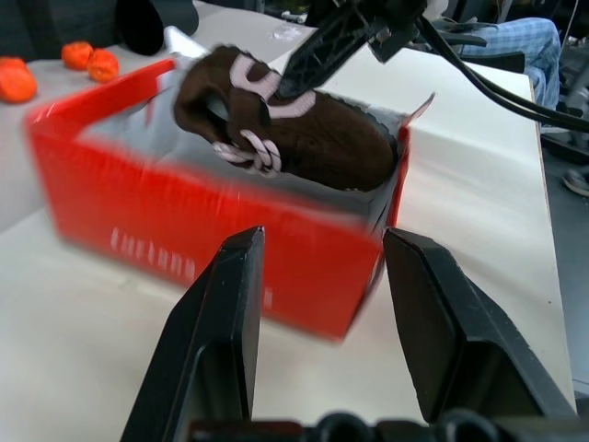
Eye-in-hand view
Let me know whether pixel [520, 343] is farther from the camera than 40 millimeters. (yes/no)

Yes

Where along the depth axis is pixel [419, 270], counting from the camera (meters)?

0.076 meters

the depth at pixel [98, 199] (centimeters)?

18.5 centimeters

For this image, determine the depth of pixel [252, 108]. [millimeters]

196 millimeters

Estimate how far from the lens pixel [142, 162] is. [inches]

6.5 inches

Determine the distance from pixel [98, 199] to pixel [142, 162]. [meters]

0.041 meters

